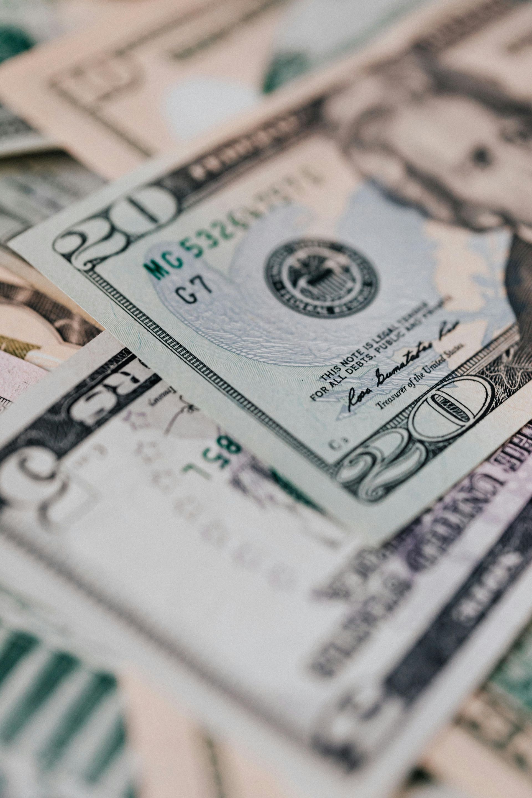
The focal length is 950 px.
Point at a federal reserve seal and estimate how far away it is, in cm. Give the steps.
Pixel: (321, 278)
Edges: (266, 266), (377, 289)
Size in pixels = √((377 - 266)² + (289 - 266)²) = 113 px
Physical size ≈ 1.6 cm
Distance = focal length · physical size / size in pixels = 950 · 1.6 / 113 = 13.5 cm
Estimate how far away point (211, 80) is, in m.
0.158
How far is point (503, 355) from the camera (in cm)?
12.7
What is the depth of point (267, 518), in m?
0.116
